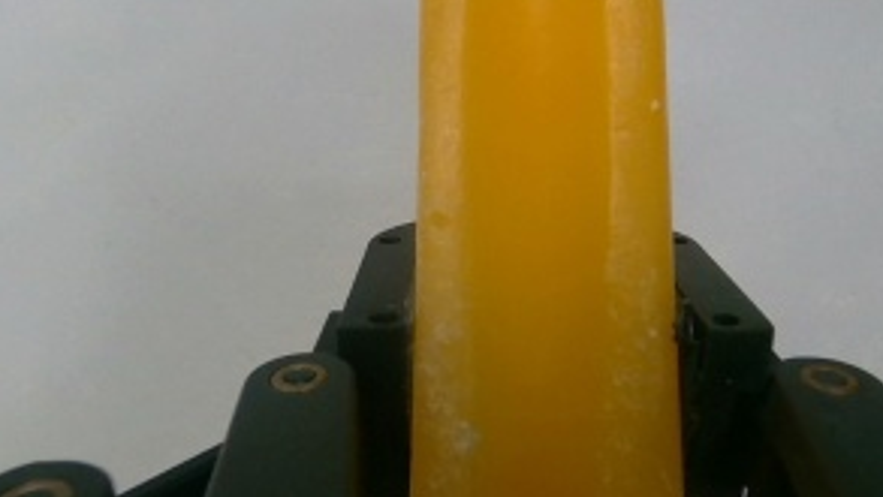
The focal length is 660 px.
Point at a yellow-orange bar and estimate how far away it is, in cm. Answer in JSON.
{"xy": [543, 495], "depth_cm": 7.6}
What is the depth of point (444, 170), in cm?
8.6
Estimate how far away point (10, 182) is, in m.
0.170
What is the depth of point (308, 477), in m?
0.061
